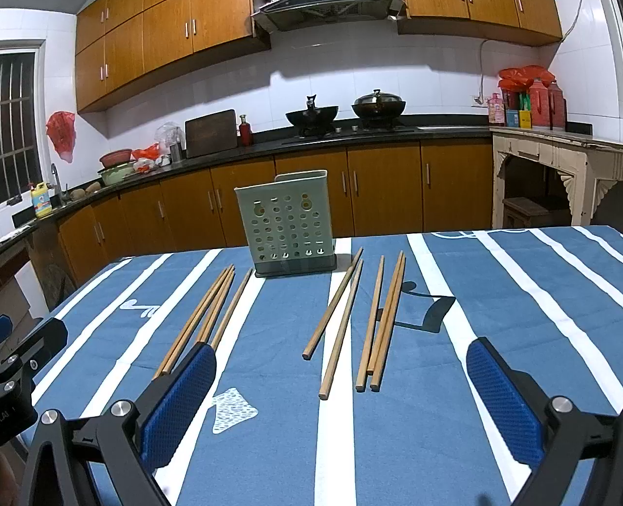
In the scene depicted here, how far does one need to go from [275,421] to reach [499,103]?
7.243ft

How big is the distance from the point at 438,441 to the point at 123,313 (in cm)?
47.0

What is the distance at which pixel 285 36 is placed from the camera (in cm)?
171.0

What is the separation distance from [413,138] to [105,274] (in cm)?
141.6

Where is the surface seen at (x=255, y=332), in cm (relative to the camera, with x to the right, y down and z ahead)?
(-6.7, 9.3, 34.3)

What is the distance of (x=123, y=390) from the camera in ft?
0.860

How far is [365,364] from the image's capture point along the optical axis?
26.4 centimetres

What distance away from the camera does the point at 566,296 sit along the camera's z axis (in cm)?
28.6

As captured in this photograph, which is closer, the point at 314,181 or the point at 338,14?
the point at 314,181

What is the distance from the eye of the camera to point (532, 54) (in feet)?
4.697

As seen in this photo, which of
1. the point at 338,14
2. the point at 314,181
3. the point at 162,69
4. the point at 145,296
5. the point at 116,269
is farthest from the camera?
the point at 162,69

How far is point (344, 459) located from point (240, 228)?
161.7cm

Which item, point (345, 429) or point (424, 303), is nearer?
point (345, 429)

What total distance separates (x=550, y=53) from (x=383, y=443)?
8.228 feet

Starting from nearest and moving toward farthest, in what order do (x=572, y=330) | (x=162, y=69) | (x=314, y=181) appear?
(x=572, y=330) < (x=314, y=181) < (x=162, y=69)

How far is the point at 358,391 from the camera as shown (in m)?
0.240

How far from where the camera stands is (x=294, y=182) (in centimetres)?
40.3

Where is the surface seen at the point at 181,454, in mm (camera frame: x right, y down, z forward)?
(-113, 165, 192)

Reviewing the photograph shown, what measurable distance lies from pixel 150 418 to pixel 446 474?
0.191 m

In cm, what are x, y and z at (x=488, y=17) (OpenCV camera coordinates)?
(100.8, -143.7, 115.0)

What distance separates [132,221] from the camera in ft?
5.883

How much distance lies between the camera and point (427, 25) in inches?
54.35

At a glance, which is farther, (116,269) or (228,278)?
(116,269)
